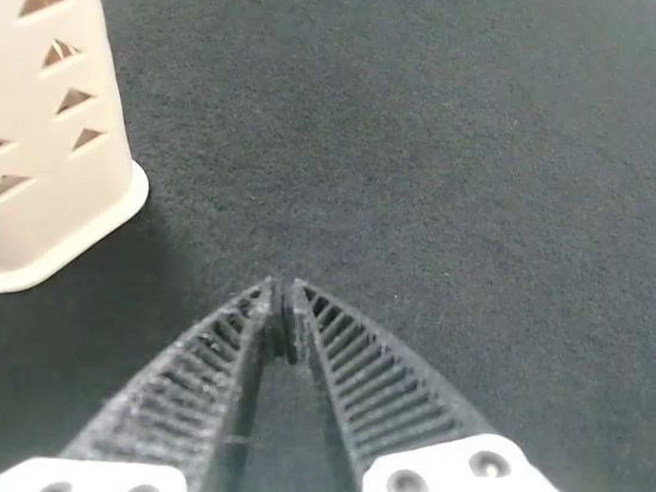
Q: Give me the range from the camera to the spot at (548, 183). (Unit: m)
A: 0.254 m
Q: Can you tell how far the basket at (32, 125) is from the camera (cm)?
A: 15.4 cm
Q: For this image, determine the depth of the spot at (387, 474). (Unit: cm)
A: 7.9 cm
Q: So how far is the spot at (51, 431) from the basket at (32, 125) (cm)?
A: 9.2 cm
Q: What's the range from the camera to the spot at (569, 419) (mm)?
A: 192 mm
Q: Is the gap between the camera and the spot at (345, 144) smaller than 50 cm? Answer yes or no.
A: yes
